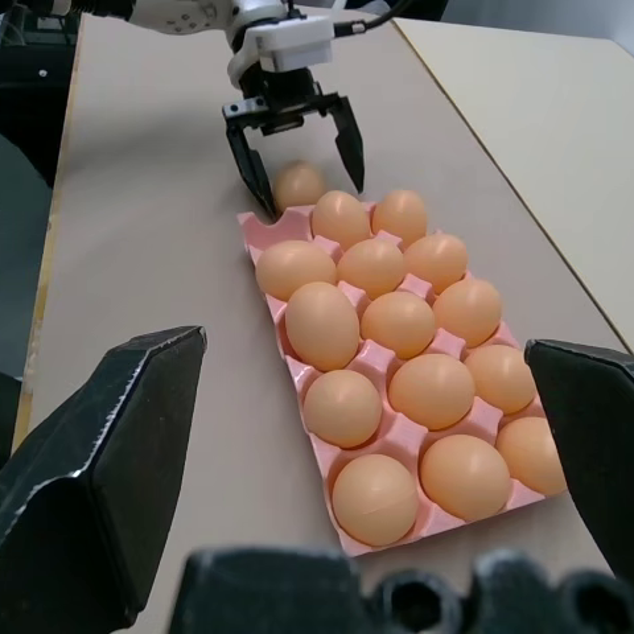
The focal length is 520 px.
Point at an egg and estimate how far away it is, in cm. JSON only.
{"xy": [373, 495], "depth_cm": 22.3}
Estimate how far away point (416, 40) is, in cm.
66.3
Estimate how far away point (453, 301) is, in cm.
31.1
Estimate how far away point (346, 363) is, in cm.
28.1
